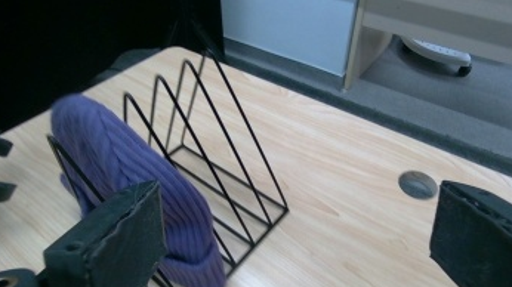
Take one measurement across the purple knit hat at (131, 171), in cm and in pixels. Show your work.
Actual size ≈ 20.8 cm
Endpoints: (71, 95), (223, 286)
Size in pixels = √((223 - 71)² + (286 - 95)²) = 244 px
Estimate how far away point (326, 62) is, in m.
1.54
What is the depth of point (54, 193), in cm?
41.3
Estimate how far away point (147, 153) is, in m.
0.23
